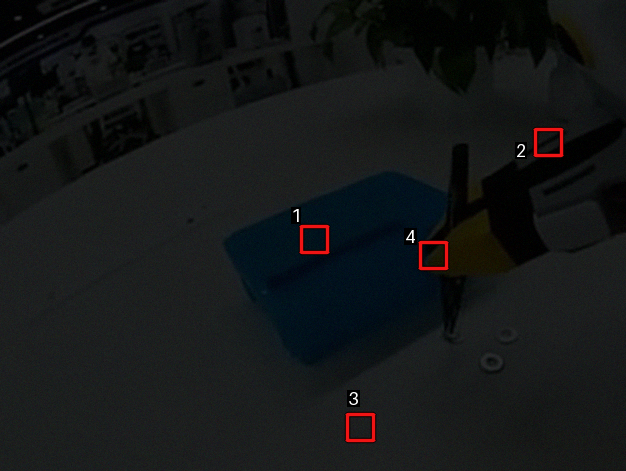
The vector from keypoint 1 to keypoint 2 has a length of 21.6 cm.
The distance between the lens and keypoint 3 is 22.4 cm.
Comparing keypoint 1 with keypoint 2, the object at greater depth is keypoint 1.
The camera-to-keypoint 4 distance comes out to 21.1 cm.
